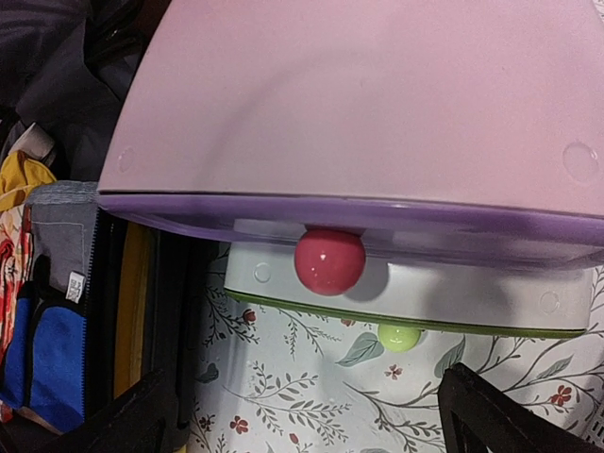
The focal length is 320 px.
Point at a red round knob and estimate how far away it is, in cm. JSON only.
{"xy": [329, 261], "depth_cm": 9.8}
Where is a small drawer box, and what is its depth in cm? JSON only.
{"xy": [377, 105], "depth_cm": 7.2}
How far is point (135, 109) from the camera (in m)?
0.109
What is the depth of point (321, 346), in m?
0.215
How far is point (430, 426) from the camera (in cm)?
17.7
